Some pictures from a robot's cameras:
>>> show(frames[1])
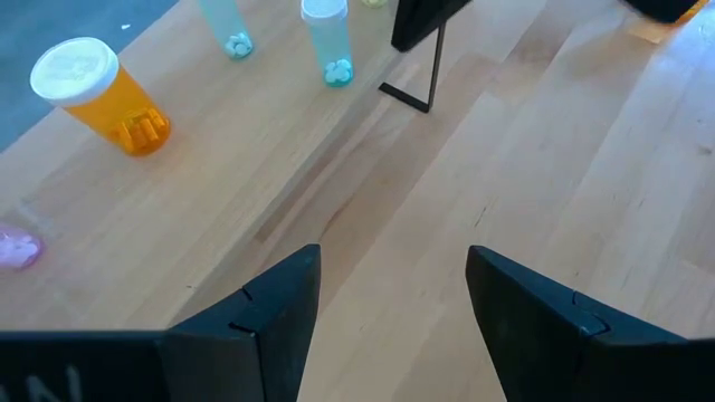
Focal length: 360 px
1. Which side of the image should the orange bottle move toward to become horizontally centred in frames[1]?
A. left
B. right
B.
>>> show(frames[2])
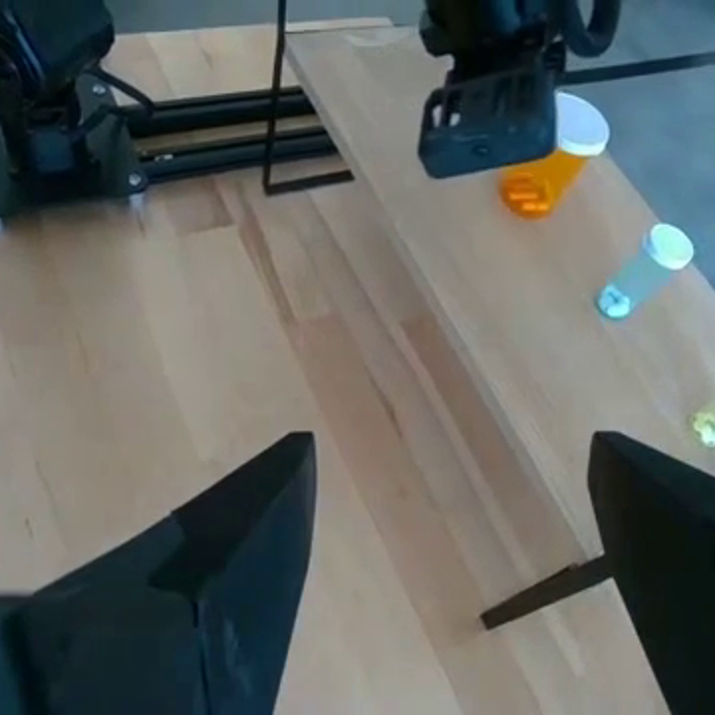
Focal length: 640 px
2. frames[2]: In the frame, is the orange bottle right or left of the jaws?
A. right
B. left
A.
